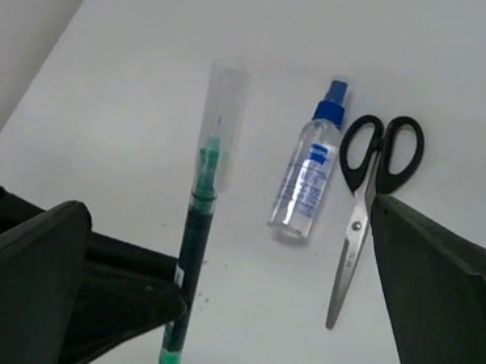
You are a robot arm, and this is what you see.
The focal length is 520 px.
If the camera were level and pointing due south, would the scissors be toward the east or west?
1. west
2. east
1.

If you cut the photo in half but wanted to keep the scissors, which half would you keep, left or right?
1. left
2. right
2.

